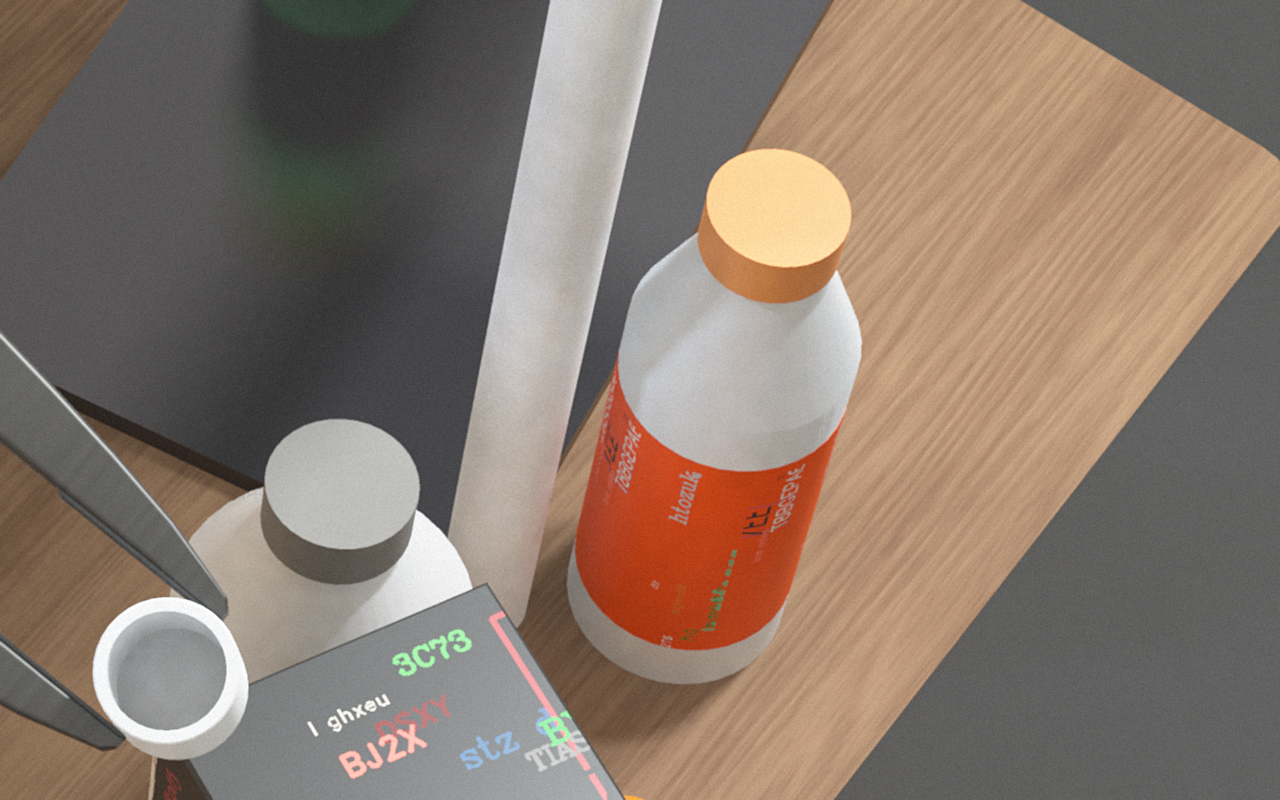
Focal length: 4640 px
Depth to the cap seen at x=170, y=678, please. Use centimeters.
72.3
Depth to the bottle seen at x=719, y=427, please. Use centimeters.
97.5
Depth to the spot at x=775, y=421, please. Use centimeters.
97.5
Depth to the spot at x=175, y=608, please. Use centimeters.
70.1
